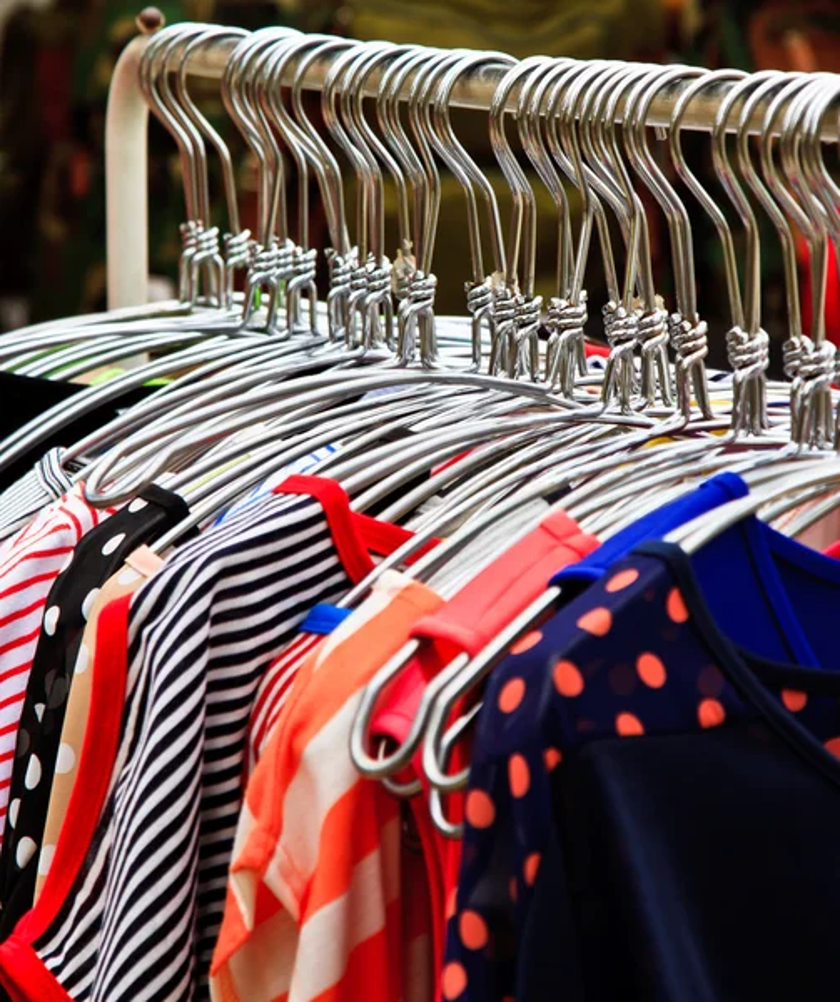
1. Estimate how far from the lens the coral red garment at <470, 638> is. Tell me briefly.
The depth is 70.7 centimeters.
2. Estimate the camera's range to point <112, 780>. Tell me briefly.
Its depth is about 83.0 centimeters.
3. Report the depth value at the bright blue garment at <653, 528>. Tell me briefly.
74.3 centimeters or so.
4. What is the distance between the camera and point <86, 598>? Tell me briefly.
It's about 84.3 centimeters away.
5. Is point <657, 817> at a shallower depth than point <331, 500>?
Yes.
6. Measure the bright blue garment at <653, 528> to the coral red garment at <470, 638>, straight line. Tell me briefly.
roughly 8.4 centimeters
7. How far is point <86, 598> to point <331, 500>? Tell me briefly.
Somewhere around 11.3 centimeters.
